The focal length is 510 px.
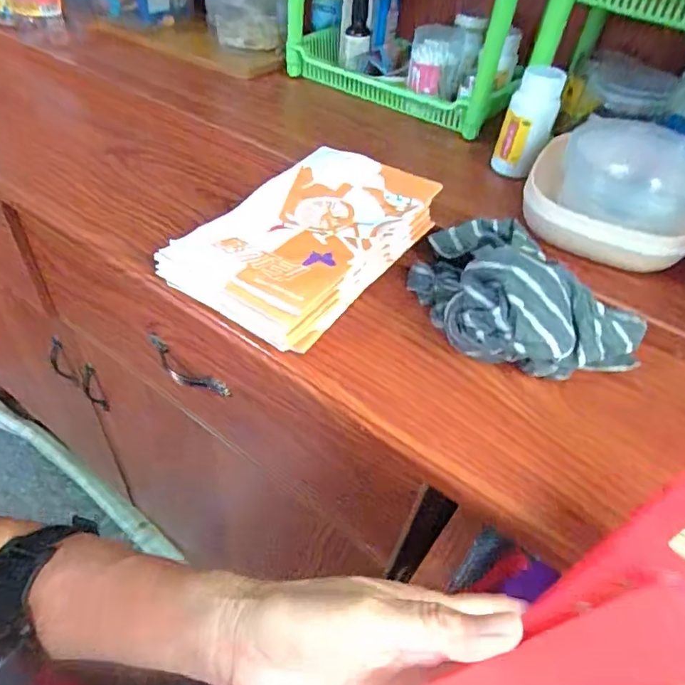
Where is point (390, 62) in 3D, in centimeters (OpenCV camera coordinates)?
(5.6, -33.5, 63.0)

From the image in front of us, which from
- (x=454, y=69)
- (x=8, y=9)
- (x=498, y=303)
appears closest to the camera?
(x=498, y=303)

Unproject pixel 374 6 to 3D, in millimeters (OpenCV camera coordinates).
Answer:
(37, -421, 658)

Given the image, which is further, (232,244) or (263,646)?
(232,244)

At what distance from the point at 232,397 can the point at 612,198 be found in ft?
1.16

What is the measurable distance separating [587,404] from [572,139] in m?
0.23

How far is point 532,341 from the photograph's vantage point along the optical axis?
326 mm

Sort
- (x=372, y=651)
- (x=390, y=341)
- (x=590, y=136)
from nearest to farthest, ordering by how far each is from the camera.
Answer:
(x=372, y=651) → (x=390, y=341) → (x=590, y=136)

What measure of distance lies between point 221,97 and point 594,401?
53.3 centimetres

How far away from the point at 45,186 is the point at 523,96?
1.523ft

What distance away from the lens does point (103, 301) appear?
1.744 feet

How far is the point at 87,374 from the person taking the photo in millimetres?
682

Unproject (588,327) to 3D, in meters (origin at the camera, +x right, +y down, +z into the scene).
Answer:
(0.162, -0.010, 0.350)

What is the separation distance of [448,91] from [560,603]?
0.57 meters

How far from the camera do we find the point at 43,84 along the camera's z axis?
0.64m

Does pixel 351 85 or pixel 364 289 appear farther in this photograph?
pixel 351 85

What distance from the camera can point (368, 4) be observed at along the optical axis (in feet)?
2.11

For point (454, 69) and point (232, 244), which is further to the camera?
point (454, 69)

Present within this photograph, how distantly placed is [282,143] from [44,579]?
0.46 meters

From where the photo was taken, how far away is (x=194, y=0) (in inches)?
28.34

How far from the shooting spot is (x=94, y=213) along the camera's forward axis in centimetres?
46.3

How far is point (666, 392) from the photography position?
1.204 ft

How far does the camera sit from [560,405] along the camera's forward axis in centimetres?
35.8
